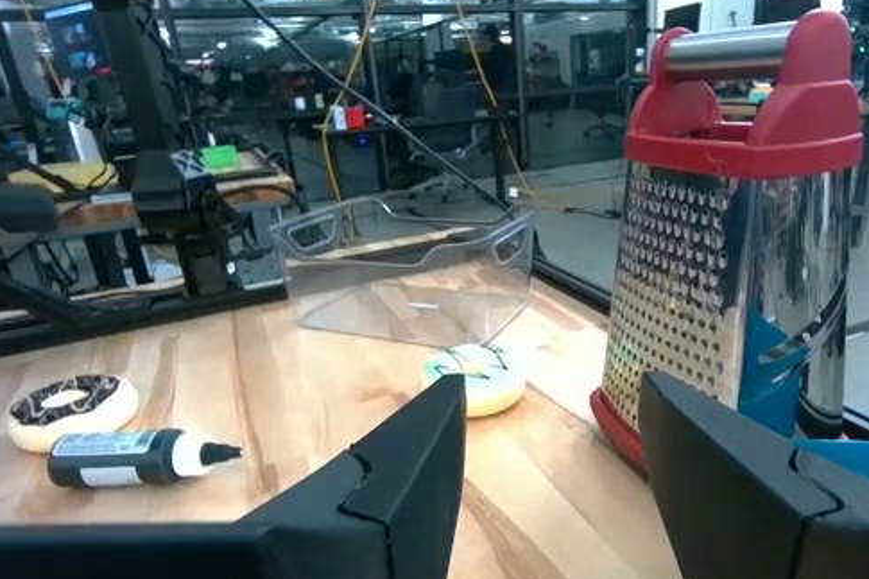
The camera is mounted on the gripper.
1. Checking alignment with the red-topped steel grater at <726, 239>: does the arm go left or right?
right
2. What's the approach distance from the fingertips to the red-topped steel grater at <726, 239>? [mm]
178 millimeters
